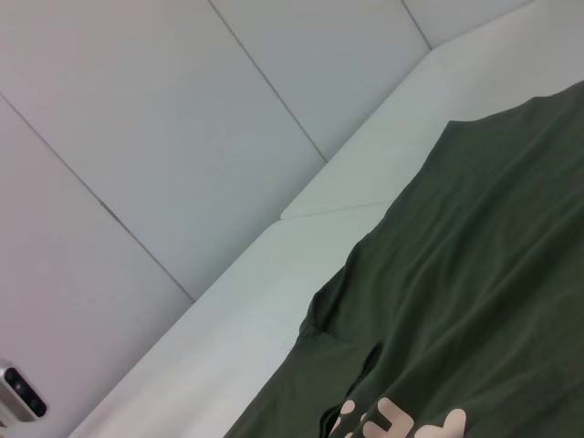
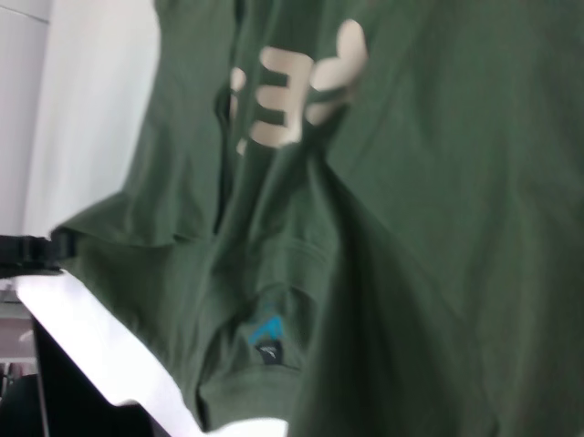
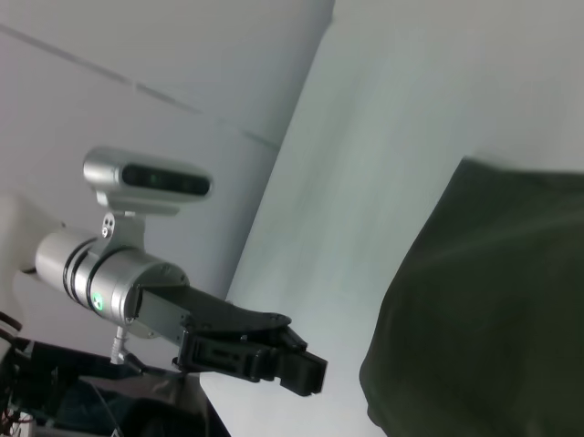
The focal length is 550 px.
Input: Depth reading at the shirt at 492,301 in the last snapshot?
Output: 36.2 cm
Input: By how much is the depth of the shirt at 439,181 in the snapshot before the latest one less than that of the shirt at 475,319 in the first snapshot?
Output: 19.3 cm
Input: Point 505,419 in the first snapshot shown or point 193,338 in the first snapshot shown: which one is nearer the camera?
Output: Point 505,419 in the first snapshot shown
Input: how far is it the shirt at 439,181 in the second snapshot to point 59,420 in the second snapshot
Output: 61.6 cm
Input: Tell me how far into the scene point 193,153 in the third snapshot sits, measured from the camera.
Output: 89.9 cm
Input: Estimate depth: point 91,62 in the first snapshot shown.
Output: 94.6 cm
